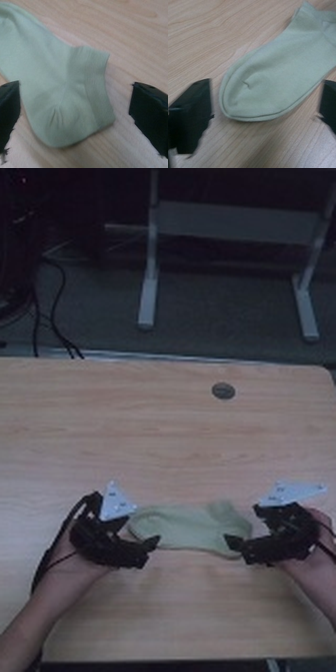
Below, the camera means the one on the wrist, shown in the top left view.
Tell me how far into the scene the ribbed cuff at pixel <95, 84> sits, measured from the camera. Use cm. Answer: Around 13.9 cm.
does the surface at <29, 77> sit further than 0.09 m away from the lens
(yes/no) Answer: Yes
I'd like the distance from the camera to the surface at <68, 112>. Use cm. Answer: Somewhere near 13.7 cm.
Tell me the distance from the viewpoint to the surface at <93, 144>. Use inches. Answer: That's 5.2 in.
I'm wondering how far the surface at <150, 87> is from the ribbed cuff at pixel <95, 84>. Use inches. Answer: Looks like 2.1 in.
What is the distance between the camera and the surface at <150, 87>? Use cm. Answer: 9.3 cm.
